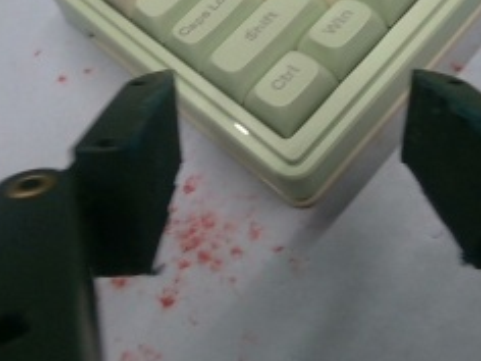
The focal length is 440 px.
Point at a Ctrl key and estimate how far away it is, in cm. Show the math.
Pixel: (292, 90)
Opposite edges: (263, 119), (319, 63)
Size in the image = √((319 - 263)² + (119 - 63)²) = 79 px
Real size ≈ 2.2 cm
Depth = focal length × real size / size in the image = 440 × 2.2 / 79 = 12.3 cm
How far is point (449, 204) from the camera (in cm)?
8.8
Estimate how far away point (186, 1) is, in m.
0.146
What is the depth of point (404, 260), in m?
0.122
